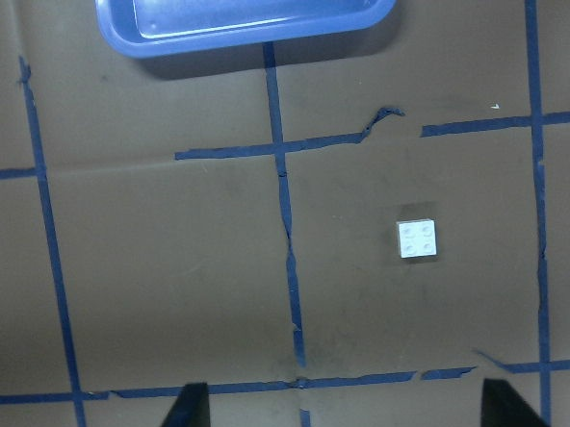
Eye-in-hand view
1. Work out how far the blue tray at (140, 28) is from the camera's viewpoint. Answer in millimeters. Roughly is fine.
420 mm
2. Please report the up or down distance, in the wrist camera image, between the gripper's pointing line and the blue tray at (140, 28). Answer in millimeters. Roughly is fine.
up: 218 mm
3. side-to-side offset of the blue tray at (140, 28) from fingertips
Answer in millimeters. Roughly is fine.
left: 173 mm
